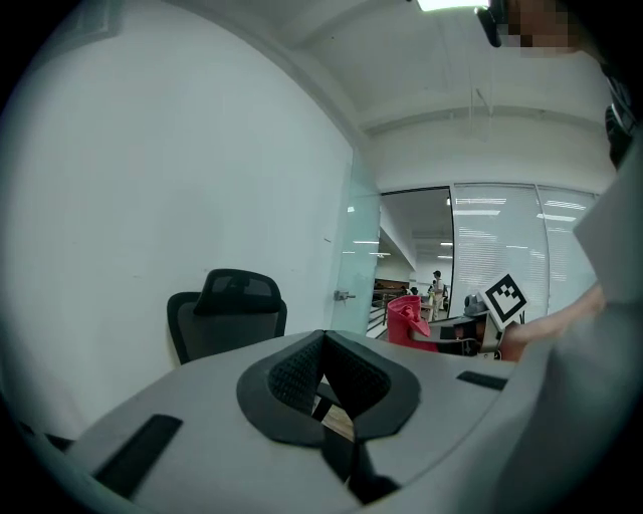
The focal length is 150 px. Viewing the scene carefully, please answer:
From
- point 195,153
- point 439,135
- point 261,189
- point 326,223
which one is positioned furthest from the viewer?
point 439,135

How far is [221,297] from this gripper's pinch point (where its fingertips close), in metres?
0.56

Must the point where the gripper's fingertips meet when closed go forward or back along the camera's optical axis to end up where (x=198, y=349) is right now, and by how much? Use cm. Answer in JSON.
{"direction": "forward", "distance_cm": 30.9}

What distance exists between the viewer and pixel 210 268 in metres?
0.57

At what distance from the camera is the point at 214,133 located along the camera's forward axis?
1.681ft

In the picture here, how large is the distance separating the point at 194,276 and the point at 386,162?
8.201 ft

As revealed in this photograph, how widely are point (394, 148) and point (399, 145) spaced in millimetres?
92

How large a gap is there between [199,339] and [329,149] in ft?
5.11

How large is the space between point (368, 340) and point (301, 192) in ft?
3.35

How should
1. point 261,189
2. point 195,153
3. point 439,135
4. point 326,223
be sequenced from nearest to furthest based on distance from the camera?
point 195,153
point 261,189
point 326,223
point 439,135

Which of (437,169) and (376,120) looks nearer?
(437,169)

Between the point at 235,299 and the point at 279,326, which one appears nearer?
the point at 235,299

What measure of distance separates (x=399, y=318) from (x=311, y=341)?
0.583 feet

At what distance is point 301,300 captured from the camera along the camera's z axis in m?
1.00

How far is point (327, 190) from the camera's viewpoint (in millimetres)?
1172

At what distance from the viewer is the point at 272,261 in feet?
2.71

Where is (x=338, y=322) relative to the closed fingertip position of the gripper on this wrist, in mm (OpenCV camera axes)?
(122, 507, 1097)

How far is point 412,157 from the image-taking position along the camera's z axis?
1717 mm

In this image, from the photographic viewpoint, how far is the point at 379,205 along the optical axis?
1.96 metres

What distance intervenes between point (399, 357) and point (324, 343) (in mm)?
52

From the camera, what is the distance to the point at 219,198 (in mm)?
588

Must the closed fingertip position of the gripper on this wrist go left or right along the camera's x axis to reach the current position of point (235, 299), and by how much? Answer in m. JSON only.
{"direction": "left", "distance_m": 0.359}

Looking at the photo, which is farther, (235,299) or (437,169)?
(437,169)

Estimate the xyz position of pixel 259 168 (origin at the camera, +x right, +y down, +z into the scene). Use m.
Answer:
(-0.344, -0.484, 0.726)

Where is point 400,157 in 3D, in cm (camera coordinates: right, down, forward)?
(111.8, -143.1, 180.9)

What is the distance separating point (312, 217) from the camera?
41.69 inches

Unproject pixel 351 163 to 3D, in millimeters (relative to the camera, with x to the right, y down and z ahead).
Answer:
(308, -1007, 1468)
